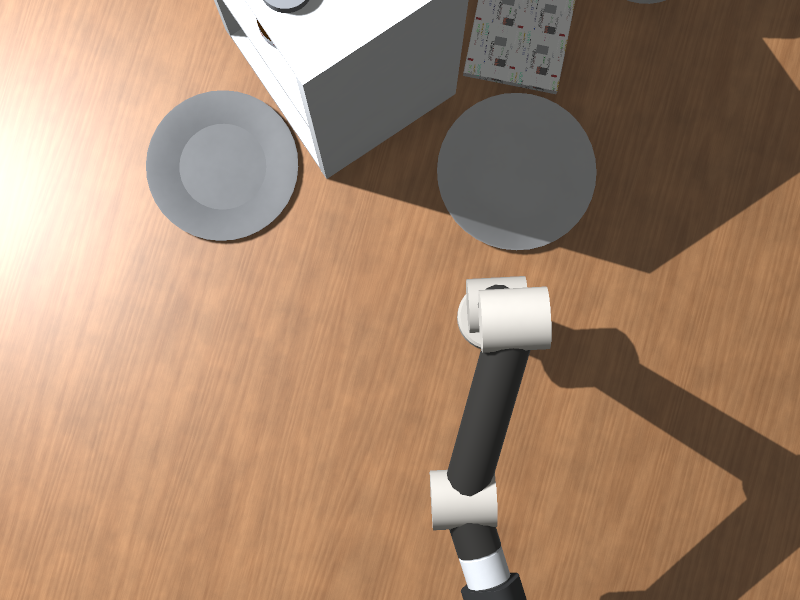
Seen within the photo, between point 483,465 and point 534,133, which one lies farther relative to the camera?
point 534,133

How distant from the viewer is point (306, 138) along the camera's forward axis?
253.3 cm

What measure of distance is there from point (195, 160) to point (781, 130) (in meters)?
0.87

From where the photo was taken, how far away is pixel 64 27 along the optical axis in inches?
101.07

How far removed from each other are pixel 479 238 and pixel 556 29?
1.088ft

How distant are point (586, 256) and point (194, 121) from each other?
2.003ft

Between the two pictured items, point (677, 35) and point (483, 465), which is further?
point (677, 35)

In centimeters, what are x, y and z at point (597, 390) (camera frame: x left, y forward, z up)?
(-28.8, 251.1, -13.2)

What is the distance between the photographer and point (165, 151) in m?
2.54

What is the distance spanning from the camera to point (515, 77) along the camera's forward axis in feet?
8.32

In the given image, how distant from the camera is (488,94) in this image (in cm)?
255.6

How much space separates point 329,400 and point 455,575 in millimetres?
311

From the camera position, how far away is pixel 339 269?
99.59 inches

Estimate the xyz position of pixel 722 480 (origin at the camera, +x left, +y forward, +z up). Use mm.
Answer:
(-467, 2497, -261)

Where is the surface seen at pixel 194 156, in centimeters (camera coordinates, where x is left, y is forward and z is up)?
(30.3, 254.3, 21.2)

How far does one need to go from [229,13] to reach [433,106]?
0.33 meters

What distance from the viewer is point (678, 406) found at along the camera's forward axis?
2.51 m

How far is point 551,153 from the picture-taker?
2.54m

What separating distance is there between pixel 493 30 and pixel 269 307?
52.5 cm

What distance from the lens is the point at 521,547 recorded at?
97.94 inches

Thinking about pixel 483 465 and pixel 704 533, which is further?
pixel 704 533
